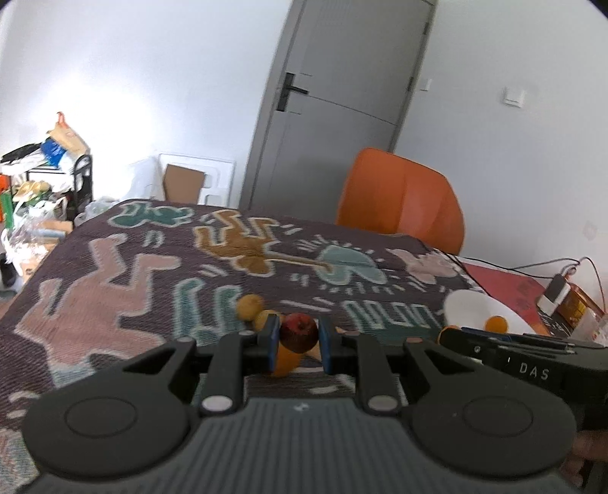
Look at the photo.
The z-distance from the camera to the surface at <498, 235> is 93.9 centimetres.
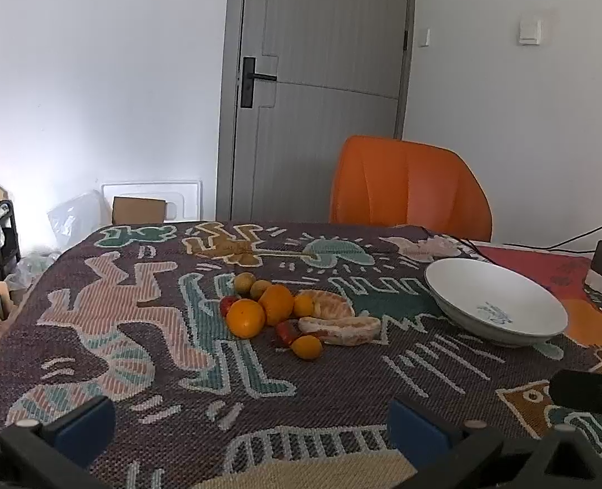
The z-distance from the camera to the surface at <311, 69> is 182.5 centimetres.
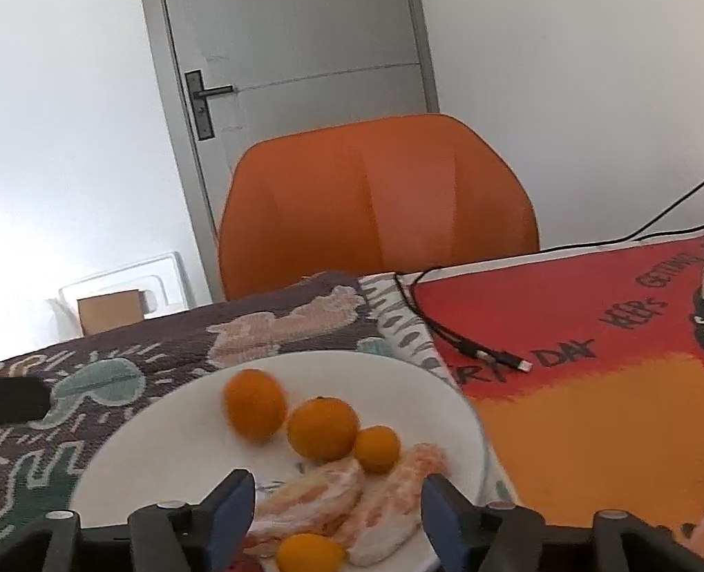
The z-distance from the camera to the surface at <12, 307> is 163.5 centimetres.
